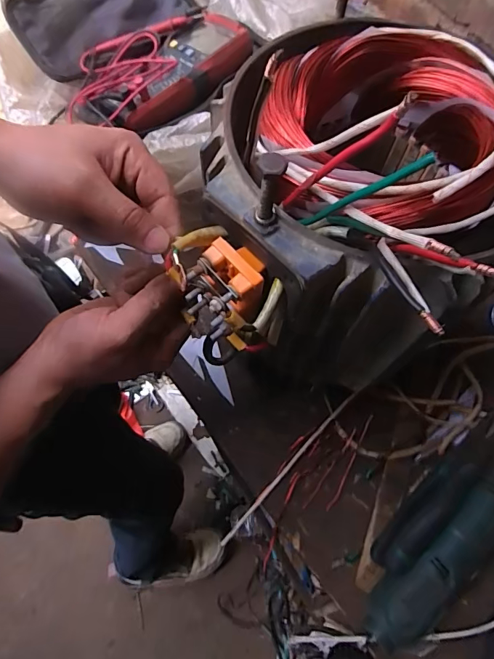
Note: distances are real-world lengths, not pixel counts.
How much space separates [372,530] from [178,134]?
441 millimetres

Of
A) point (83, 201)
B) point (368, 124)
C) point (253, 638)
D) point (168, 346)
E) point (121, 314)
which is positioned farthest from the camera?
point (253, 638)

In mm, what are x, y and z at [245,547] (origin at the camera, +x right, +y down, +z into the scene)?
(-7, 586, 1184)

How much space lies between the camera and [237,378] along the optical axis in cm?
47.5

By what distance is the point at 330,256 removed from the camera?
0.235 m

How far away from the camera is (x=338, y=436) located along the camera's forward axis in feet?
1.485

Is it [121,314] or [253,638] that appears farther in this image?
[253,638]

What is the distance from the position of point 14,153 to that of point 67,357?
132 mm

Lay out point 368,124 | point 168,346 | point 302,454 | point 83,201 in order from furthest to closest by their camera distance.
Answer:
1. point 302,454
2. point 168,346
3. point 83,201
4. point 368,124

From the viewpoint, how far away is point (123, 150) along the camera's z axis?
257mm

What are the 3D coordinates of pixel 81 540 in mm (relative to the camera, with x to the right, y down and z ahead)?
(-487, 613, 1271)

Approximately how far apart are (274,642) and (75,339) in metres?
1.140

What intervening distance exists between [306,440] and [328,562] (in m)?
0.110

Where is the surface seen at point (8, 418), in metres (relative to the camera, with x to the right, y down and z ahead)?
(-0.166, 0.060, 0.295)

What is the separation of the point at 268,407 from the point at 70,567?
3.453 ft

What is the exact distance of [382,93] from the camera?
1.022 ft

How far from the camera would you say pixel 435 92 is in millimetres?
295

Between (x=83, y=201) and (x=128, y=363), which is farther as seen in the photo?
(x=128, y=363)

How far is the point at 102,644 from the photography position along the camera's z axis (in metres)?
1.064

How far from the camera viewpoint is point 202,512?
119.8 cm

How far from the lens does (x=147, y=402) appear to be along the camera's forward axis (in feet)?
4.278

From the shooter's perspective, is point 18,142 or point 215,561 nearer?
point 18,142

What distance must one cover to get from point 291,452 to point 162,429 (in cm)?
85.5
